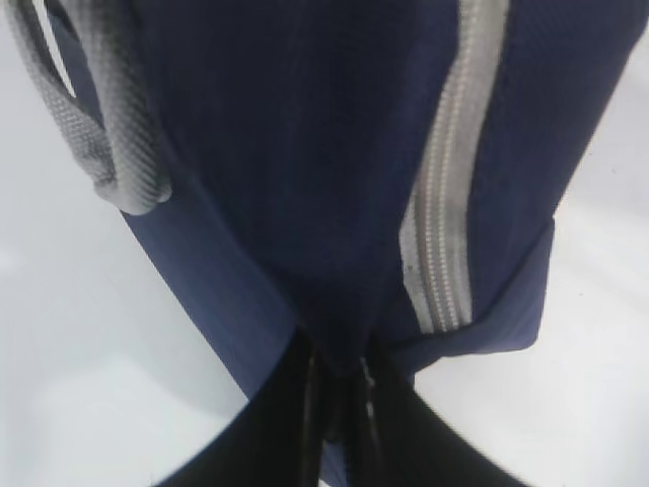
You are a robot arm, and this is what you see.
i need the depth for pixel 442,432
Approximately 7.4 cm.
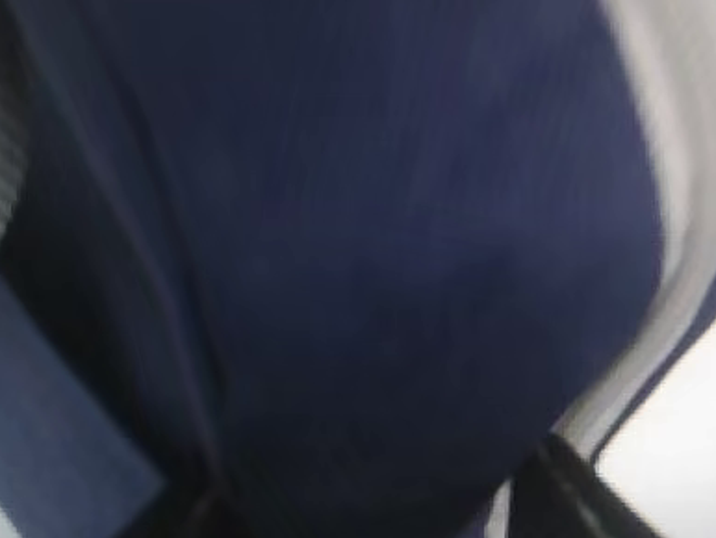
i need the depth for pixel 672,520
Approximately 32.2 cm.
